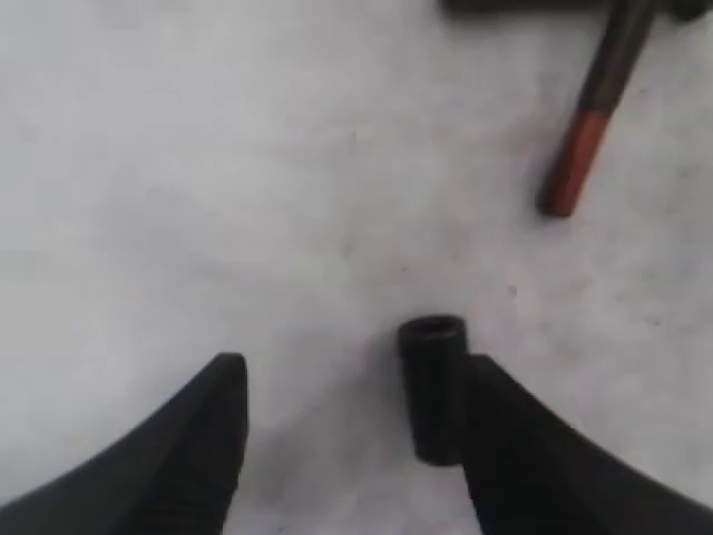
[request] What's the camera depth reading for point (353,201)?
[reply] 0.141 m
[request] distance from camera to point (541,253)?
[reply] 0.154 m
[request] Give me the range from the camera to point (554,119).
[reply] 0.149 m
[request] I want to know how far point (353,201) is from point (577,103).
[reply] 0.063 m
